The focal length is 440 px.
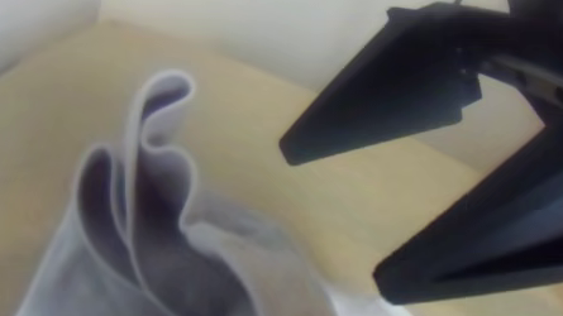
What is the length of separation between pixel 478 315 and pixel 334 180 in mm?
176

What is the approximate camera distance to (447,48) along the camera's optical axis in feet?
0.54

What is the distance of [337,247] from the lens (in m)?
0.33

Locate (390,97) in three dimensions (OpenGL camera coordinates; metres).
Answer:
(0.041, 0.024, -0.163)

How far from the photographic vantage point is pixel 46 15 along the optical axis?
0.67 m

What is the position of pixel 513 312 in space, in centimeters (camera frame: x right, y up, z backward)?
(20.8, -13.3, -33.4)

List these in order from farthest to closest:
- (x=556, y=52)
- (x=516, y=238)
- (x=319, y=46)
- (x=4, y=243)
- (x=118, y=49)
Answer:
(x=319, y=46) → (x=118, y=49) → (x=4, y=243) → (x=556, y=52) → (x=516, y=238)

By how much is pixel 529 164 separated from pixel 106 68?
0.42 metres

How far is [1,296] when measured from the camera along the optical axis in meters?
0.20

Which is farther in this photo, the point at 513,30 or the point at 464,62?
the point at 464,62

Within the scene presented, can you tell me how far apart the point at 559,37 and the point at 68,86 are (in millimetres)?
389

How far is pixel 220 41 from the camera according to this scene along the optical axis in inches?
35.17

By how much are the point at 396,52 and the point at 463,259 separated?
0.328ft

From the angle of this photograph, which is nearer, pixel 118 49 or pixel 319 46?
pixel 118 49

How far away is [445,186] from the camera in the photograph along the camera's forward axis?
46.6cm

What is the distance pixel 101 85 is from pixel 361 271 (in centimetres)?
29.2

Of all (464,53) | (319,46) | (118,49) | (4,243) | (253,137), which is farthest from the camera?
(319,46)

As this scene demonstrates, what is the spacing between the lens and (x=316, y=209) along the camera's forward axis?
0.35 meters

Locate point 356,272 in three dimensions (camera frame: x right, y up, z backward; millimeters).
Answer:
(55, -84, -310)

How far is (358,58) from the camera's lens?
16.3cm

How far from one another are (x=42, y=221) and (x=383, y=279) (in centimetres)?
24.2

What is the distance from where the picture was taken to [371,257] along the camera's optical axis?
32.9cm

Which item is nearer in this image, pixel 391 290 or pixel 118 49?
pixel 391 290
